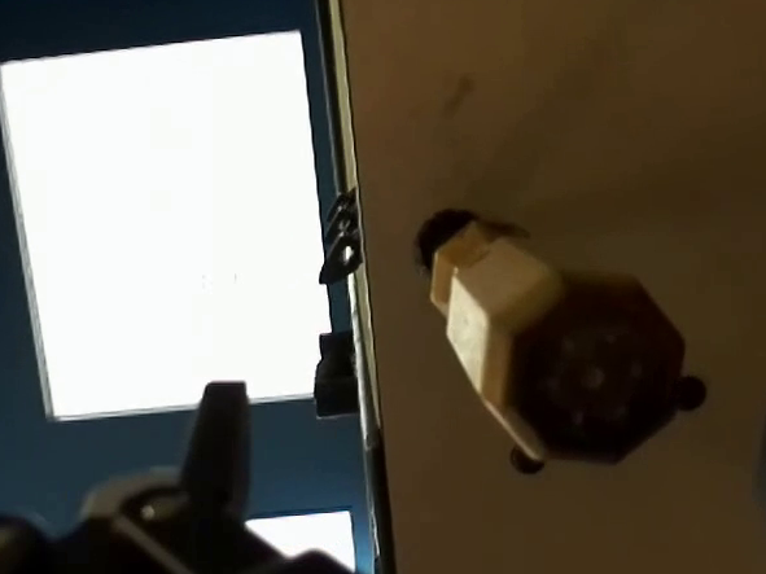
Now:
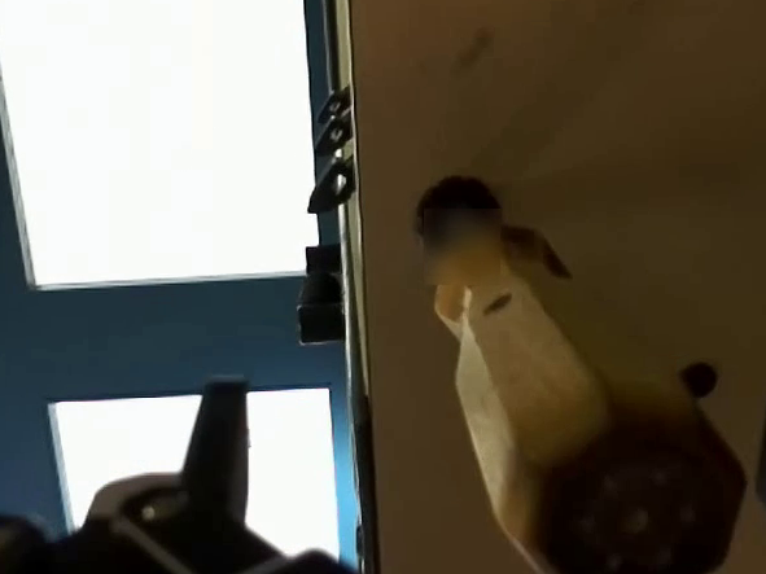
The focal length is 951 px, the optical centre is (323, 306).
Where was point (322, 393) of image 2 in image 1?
[344, 515]
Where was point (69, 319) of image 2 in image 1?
[88, 449]
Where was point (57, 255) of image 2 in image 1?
[74, 383]
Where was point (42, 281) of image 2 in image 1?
[60, 412]
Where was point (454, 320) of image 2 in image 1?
[446, 300]
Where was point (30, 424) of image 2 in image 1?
hidden
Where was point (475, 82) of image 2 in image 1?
[461, 124]
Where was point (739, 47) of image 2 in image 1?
[697, 83]
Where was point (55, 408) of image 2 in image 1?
hidden
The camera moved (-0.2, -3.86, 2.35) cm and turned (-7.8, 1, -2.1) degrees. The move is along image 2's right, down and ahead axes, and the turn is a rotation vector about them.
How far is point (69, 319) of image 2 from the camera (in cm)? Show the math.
Same point in image 1: (88, 449)
Lens distortion: small
Corrected for the turn = (88, 449) rotated by (7.8, -1, 2.1) degrees = (70, 310)
Parallax in y = 310 - 319 = -9 px, too small to triangulate
Depth by eye ≈ 398.6 cm
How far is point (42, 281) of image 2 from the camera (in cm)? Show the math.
Same point in image 1: (60, 412)
Lens distortion: small
Corrected for the turn = (60, 412) rotated by (7.8, -1, 2.1) degrees = (42, 272)
Parallax in y = 272 - 281 = -9 px, too small to triangulate
Depth by eye ≈ 392.6 cm
